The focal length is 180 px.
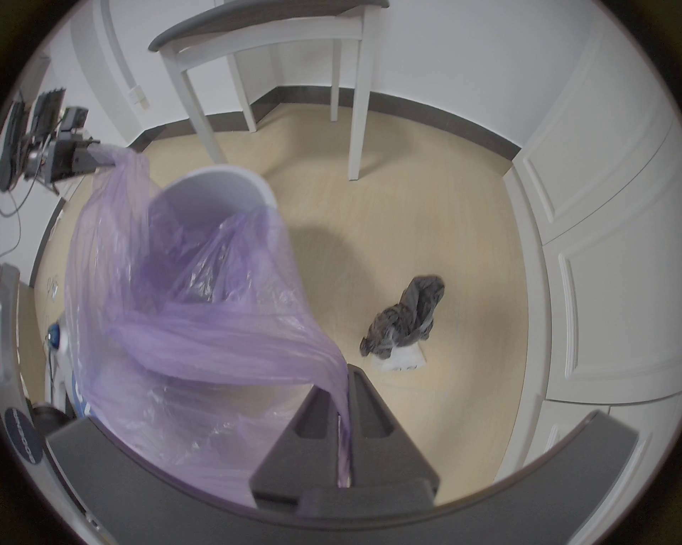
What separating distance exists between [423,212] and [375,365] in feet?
1.316

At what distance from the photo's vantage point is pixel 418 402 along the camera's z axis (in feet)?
1.010

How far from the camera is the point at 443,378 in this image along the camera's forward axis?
0.324 meters

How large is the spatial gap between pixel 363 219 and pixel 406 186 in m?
0.186

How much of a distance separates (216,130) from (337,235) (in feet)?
2.583

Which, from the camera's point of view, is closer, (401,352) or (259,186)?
(259,186)

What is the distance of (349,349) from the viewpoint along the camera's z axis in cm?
34.4

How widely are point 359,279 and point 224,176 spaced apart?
0.305m

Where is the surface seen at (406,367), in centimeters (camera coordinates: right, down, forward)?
(11.8, 17.1, 29.8)

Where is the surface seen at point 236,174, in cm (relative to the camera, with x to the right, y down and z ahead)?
(-12.2, -11.6, 18.1)

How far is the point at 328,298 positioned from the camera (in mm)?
376

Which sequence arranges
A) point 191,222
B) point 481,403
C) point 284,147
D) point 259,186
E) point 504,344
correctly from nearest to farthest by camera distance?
point 259,186 → point 191,222 → point 481,403 → point 504,344 → point 284,147

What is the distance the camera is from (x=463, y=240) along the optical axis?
17.16 inches

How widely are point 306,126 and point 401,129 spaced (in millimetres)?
383

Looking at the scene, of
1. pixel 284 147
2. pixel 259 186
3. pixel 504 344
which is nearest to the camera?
pixel 259 186

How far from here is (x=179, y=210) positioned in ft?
0.679

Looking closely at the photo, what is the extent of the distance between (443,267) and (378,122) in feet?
2.125

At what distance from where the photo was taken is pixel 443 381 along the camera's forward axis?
32.2 cm

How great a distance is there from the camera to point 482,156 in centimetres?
59.3

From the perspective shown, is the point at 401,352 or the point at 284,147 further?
the point at 284,147

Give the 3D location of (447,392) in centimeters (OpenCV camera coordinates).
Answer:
(22.7, 25.5, 31.3)

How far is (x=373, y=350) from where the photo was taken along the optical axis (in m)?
0.273
